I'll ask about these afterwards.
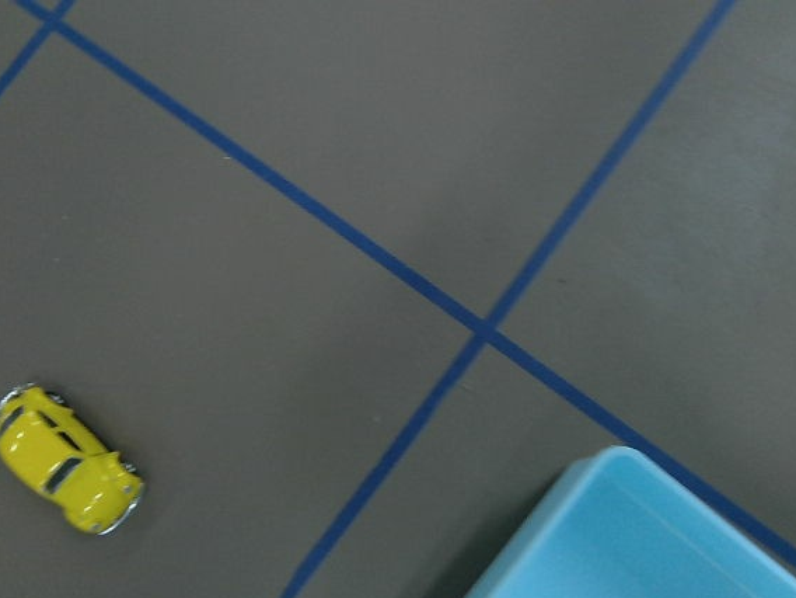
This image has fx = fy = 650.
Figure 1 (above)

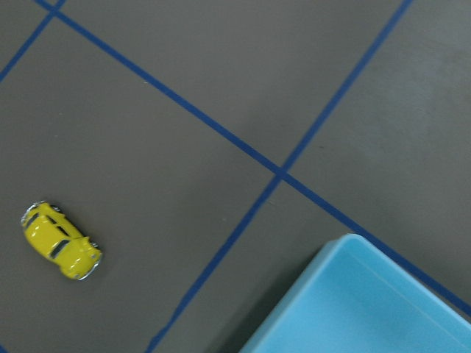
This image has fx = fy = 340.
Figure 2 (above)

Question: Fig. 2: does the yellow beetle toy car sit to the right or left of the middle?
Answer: left

